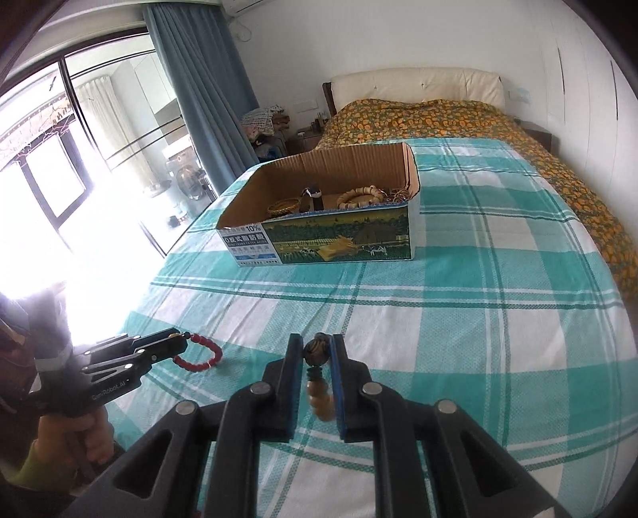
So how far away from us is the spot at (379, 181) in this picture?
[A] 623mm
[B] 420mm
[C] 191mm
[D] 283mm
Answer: [B]
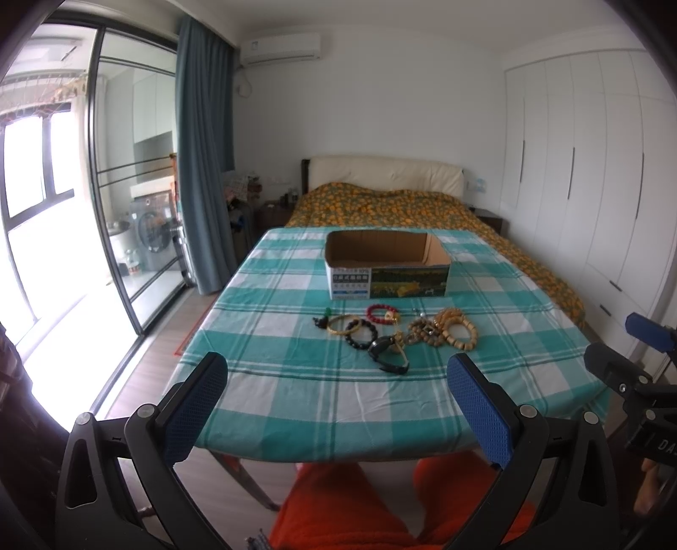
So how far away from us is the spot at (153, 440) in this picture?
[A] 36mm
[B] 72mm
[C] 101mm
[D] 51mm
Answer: [D]
